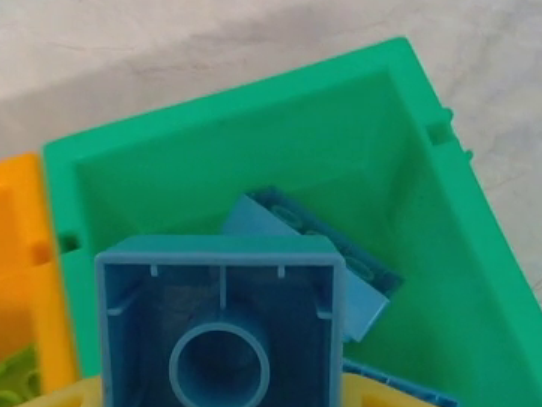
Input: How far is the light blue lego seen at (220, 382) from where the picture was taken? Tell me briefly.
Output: 77 mm or so.
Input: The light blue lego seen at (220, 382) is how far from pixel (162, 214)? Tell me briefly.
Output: Somewhere around 153 mm.
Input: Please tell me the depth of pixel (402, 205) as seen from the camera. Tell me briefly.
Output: Around 212 mm.
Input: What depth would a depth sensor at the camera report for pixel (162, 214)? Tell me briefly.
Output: Close to 225 mm.
